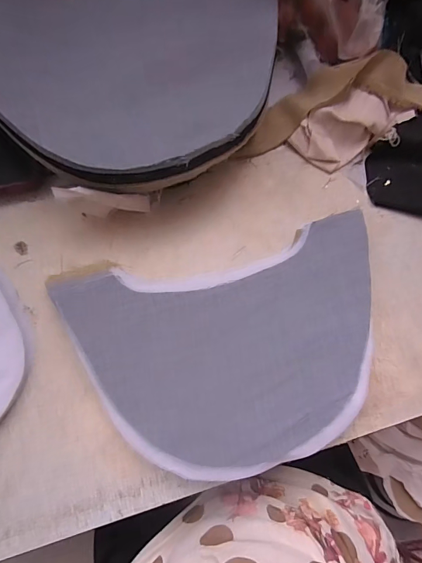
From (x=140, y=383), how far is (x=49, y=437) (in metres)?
0.10

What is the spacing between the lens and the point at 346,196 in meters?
0.42

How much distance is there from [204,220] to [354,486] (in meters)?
0.38

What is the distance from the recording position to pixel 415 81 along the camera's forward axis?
45.1cm

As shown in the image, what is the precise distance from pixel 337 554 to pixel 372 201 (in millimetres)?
372

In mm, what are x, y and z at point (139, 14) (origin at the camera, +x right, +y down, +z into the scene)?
(-58, -217, 355)

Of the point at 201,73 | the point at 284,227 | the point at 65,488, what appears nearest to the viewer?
the point at 65,488

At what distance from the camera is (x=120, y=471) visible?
1.067 ft

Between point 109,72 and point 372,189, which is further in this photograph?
point 372,189

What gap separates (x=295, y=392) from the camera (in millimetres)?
326

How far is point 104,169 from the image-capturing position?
0.33m

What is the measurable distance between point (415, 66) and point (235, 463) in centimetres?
48.8

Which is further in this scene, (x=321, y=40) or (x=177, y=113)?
(x=321, y=40)

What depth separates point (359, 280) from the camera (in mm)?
365

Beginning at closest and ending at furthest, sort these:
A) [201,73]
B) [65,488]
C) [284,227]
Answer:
[65,488] < [201,73] < [284,227]

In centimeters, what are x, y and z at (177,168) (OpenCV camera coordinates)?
(-2.7, -9.2, 33.6)

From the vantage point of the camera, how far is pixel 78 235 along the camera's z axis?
1.270ft

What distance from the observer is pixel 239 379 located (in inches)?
12.82

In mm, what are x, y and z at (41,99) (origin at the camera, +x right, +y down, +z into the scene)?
(-134, -140, 331)

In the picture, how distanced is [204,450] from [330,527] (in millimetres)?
177

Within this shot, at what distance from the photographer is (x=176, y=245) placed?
39.3cm

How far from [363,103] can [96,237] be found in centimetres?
31.0
